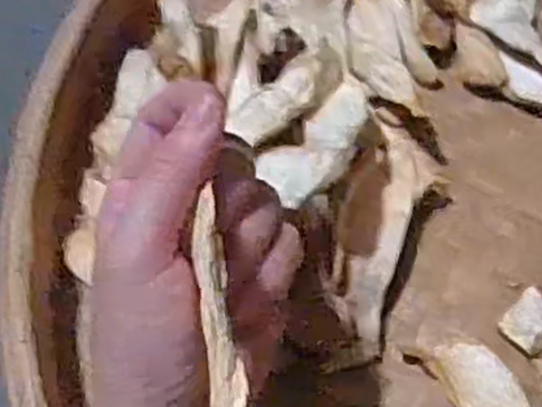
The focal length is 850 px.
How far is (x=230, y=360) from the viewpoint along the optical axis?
0.824 feet

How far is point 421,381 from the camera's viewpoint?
0.374 meters

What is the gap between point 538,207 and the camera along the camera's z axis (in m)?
0.410

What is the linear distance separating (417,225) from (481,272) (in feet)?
0.130

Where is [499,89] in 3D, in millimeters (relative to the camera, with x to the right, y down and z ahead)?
(121, -60, 443)

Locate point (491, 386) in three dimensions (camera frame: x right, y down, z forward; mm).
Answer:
(97, 80, 356)

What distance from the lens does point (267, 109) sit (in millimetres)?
391

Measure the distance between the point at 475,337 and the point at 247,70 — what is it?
0.170 meters

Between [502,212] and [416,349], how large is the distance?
8.5cm

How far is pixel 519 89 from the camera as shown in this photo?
1.451 feet

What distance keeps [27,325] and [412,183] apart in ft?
0.617

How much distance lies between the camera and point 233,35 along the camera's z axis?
42.9 centimetres

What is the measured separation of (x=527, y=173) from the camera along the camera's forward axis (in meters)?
0.421

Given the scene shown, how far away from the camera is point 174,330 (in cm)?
27.2

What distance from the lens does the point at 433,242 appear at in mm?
407

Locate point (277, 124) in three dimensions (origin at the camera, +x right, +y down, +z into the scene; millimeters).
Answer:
(4, -35, 385)
